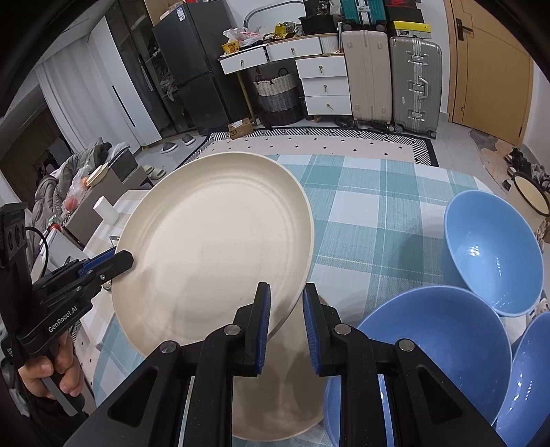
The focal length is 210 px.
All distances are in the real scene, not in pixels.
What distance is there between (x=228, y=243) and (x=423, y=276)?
11.17 inches

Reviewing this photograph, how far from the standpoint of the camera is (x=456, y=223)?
0.229 metres

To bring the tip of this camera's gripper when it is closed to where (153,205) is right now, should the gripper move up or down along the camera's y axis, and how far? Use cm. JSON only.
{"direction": "up", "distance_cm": 7.0}

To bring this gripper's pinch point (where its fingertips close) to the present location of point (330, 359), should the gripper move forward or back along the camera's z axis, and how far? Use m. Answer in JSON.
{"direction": "back", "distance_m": 0.064}

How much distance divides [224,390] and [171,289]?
0.151 meters

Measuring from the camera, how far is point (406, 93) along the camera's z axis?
112.4 cm

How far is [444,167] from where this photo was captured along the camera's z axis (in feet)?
3.598

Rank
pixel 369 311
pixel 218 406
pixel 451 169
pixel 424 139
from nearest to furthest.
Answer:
pixel 218 406
pixel 369 311
pixel 451 169
pixel 424 139

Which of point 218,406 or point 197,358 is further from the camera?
point 197,358

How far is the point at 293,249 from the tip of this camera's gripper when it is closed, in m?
0.040

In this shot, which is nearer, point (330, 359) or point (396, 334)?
point (330, 359)

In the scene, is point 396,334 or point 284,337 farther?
point 284,337

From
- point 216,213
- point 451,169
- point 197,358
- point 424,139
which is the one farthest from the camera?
point 424,139

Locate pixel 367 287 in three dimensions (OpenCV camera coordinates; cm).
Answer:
(12.0, 7.2, 28.5)

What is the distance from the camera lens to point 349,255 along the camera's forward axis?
322 mm

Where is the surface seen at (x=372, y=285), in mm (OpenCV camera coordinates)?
(128, 69, 285)

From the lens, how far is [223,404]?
0.042 meters

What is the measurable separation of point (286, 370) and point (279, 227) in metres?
0.192

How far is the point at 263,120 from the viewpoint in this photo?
76.65 inches

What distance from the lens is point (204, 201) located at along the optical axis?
0.638 feet

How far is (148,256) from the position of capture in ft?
0.591

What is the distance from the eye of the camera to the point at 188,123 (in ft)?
7.518

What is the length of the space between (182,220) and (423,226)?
372 millimetres

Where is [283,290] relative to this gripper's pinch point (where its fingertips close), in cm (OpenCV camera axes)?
(-0.2, 0.1, 1.9)

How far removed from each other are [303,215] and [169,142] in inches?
117.77

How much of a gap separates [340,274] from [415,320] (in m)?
0.139

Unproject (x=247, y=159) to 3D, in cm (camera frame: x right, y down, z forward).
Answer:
(-3.4, -7.2, 18.1)
